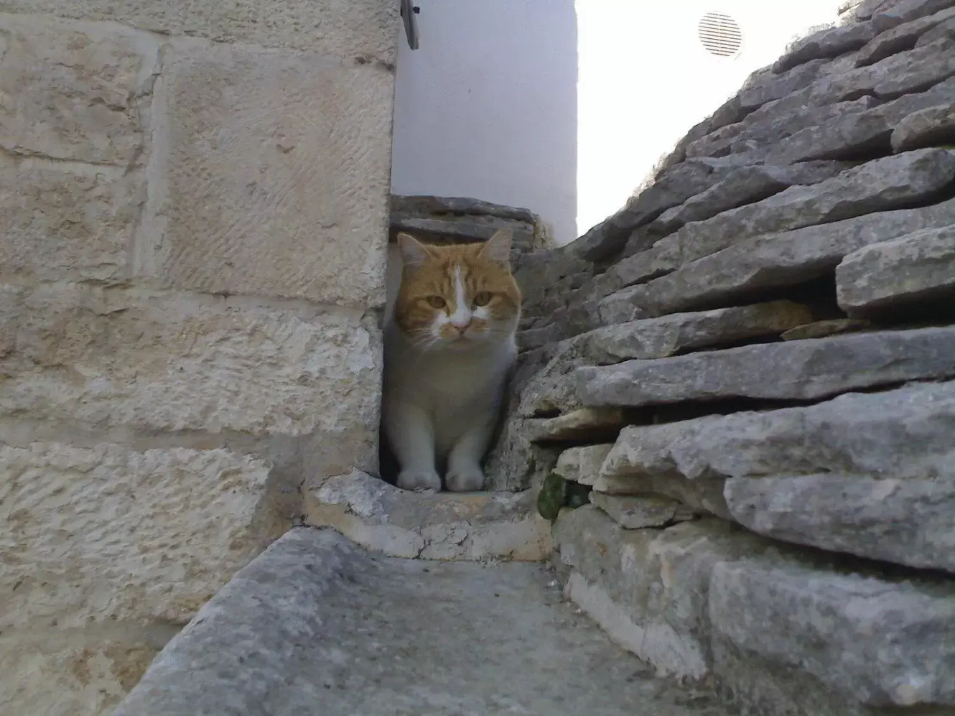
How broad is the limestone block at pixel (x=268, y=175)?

22.4 cm

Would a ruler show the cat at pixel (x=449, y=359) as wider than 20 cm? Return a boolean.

false

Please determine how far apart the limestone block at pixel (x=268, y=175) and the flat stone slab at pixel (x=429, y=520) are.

32.1 cm

